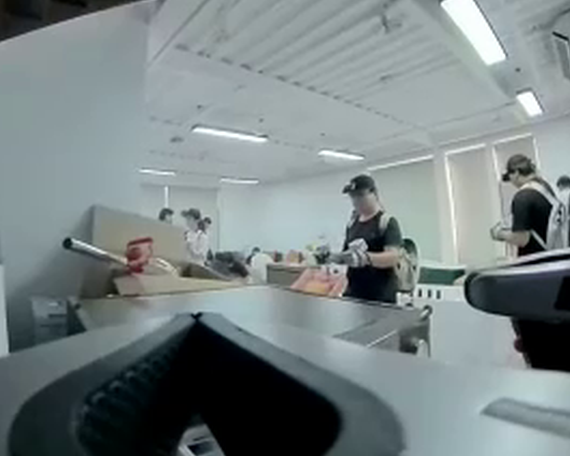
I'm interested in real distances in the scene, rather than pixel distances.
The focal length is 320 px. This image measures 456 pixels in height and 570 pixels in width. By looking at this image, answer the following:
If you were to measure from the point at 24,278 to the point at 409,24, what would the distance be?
10.733ft

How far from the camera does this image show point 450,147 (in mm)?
5103

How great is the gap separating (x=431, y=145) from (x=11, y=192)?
548.8cm

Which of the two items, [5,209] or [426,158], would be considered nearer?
[5,209]

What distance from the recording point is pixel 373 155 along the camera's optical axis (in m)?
5.20

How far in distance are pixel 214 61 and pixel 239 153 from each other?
2.07 m

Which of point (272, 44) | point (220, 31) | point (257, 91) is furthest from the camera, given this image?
point (257, 91)

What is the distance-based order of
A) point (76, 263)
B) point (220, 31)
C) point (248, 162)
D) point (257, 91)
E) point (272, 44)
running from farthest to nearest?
point (248, 162) → point (257, 91) → point (272, 44) → point (220, 31) → point (76, 263)

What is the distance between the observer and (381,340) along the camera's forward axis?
1.697 feet

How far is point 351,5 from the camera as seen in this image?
2.15m

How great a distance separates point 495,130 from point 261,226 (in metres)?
4.07

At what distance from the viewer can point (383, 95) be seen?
3893mm

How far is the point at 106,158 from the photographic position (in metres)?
1.55

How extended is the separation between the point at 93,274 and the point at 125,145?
748 millimetres

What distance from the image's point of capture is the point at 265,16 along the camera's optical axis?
7.114 feet

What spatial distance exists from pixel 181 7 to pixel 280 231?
4.04 metres

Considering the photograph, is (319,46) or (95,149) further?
(319,46)

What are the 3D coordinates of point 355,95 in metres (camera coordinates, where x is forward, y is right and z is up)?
(3.831, 0.924, 1.579)

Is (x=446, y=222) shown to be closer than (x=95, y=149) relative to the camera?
No

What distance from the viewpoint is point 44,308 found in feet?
3.35

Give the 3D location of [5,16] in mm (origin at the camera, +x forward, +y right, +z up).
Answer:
(969, -1332, 1008)

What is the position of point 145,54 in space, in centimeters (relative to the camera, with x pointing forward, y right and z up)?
(167.6, -83.5, 106.7)

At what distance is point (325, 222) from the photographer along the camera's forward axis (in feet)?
16.83
